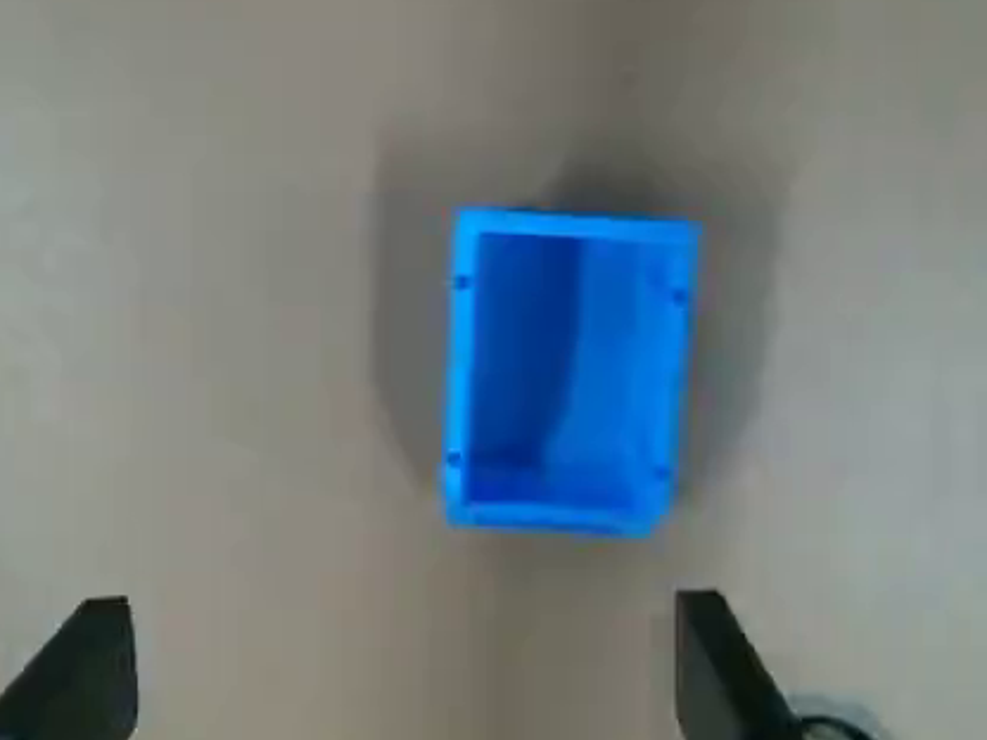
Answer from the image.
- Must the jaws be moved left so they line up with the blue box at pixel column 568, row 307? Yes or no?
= no
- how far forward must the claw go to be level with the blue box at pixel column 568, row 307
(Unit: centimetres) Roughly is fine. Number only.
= 36
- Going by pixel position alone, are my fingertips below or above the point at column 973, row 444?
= below
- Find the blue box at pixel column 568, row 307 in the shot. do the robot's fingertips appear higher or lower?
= lower
